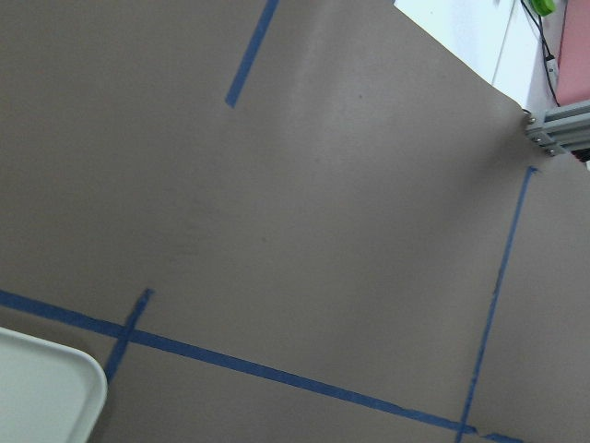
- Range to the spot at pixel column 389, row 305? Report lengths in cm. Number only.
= 45.2
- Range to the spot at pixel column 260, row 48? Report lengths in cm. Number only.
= 38.7
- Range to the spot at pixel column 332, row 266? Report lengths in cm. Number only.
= 41.9
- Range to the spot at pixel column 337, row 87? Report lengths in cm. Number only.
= 42.7
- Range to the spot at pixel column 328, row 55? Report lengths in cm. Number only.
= 42.2
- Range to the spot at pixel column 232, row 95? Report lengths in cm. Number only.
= 37.4
